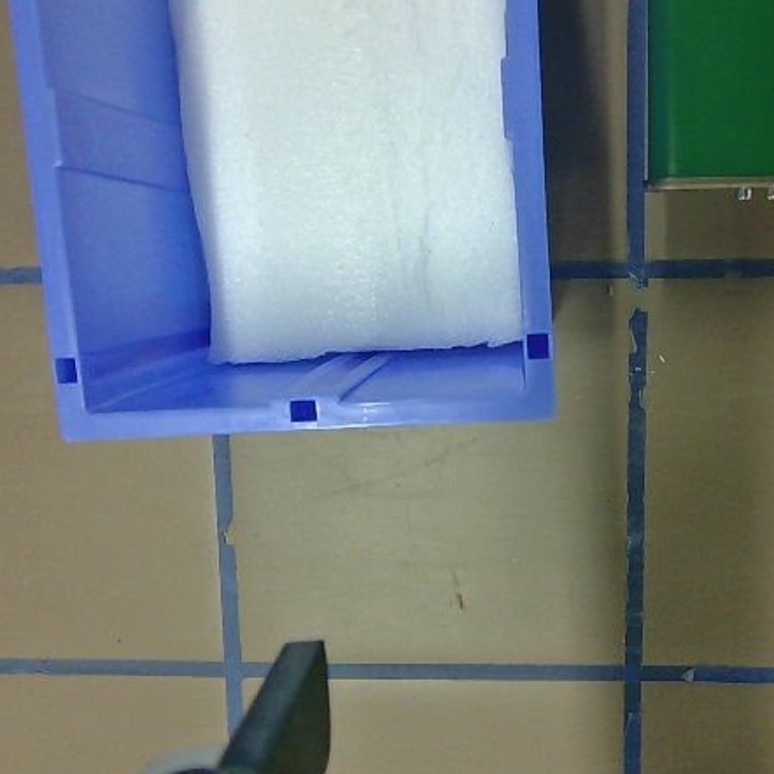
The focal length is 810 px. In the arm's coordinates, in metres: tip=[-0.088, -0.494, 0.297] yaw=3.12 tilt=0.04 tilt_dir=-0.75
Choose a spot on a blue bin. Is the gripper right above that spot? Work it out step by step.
Blue bin: pixel (98, 74)
Where the gripper would land: (546, 419)
Gap right in the picture ≈ -0.190 m
Gap up in the picture ≈ 0.168 m
Picture right, in the arm's axes = (cos(yaw), sin(yaw)) = (cos(3.12), sin(3.12)) = (-1.000, 0.022)
Picture up, in the arm's axes = (-sin(yaw), cos(yaw)) = (-0.022, -1.000)
Move = gap right × picture right + gap up × picture up = -0.190 × (-1.000, 0.022) + 0.168 × (-0.022, -1.000) = (0.186, -0.172) m
New position = tip + move = (-0.088, -0.494) + (0.186, -0.172) = (0.098, -0.666) m
Distance to move = √(0.186² + (-0.172)²) = 0.253 m
Lined up (within 0.02 m)? 0.253 ≥ 0.02, so no
